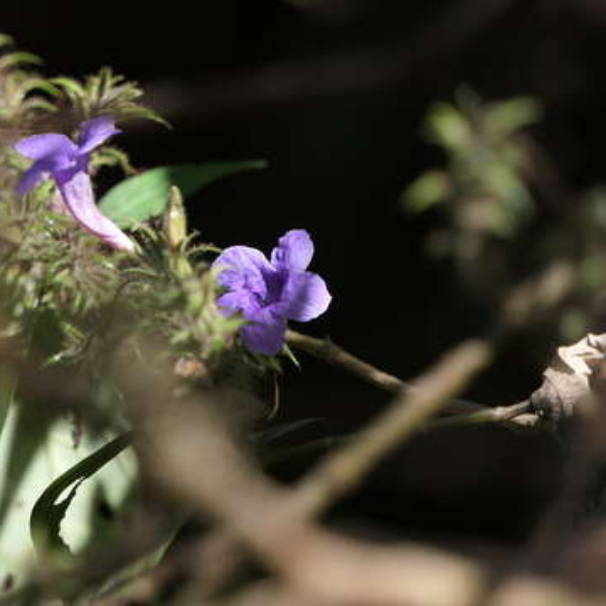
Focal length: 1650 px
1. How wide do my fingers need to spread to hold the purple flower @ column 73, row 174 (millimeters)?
Looks like 30 mm.
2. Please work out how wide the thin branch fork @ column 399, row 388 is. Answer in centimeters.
0.4 cm or so.
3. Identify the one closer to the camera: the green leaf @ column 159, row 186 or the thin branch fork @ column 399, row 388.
It's the thin branch fork.
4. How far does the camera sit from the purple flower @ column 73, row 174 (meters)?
Close to 0.427 m.
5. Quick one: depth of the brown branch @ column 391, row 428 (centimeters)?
It's 33.0 cm away.
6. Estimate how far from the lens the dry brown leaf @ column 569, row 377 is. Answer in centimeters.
It's 39.6 cm away.
